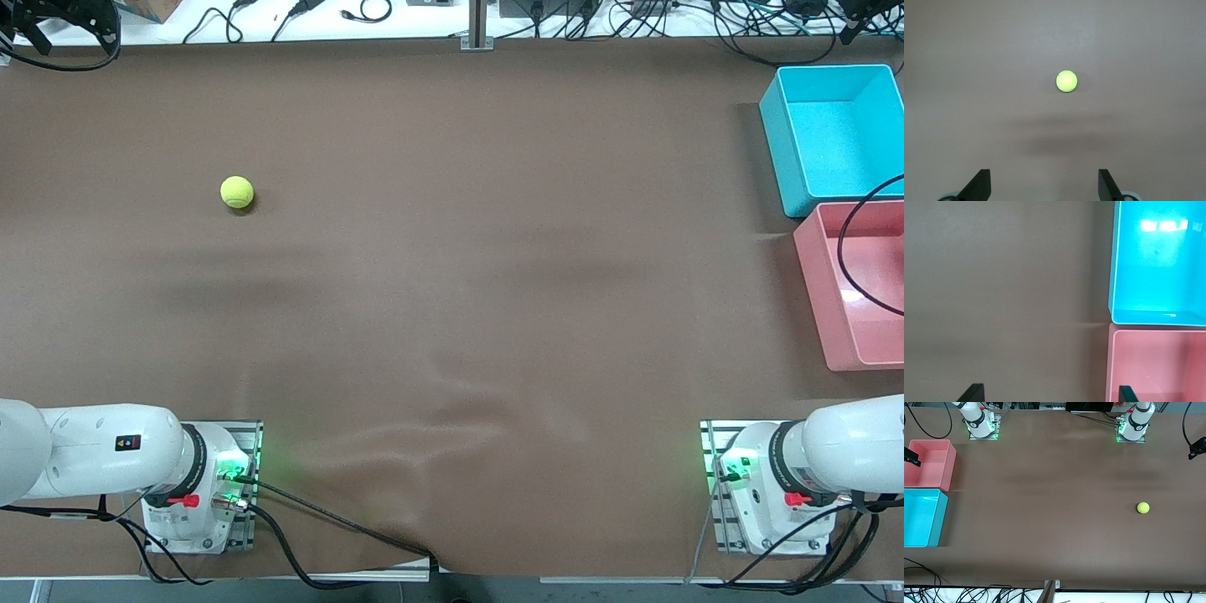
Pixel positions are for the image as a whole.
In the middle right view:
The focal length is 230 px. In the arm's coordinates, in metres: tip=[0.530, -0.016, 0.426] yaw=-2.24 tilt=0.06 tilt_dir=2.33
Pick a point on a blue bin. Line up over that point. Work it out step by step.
Blue bin: at (1114, 253)
Spot straight below the gripper: (1063, 300)
Error right in the picture ≈ 0.114 m
Error up in the picture ≈ 0.113 m
Picture right, in the arm's axes = (cos(yaw), sin(yaw)) = (cos(-2.24), sin(-2.24)) = (-0.620, -0.784)
Picture up, in the arm's axes = (-sin(yaw), cos(yaw)) = (0.784, -0.620)
Move = error right × picture right + error up × picture up = 0.114 × (-0.620, -0.784) + 0.113 × (0.784, -0.620) = (0.018, -0.159) m
Target = tip + move = (0.530, -0.016) + (0.018, -0.159) = (0.548, -0.175) m
Distance to move = √(0.018² + (-0.159)²) = 0.160 m
Lined up before the move (within 0.02 m)? 0.160 ≥ 0.02, so no
